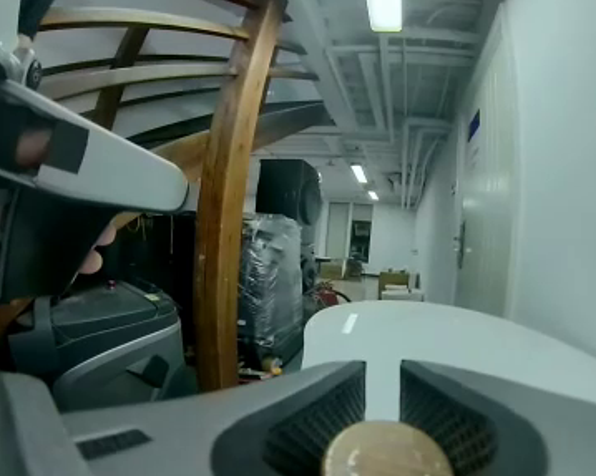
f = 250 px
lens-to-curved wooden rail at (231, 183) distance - 102.1 cm
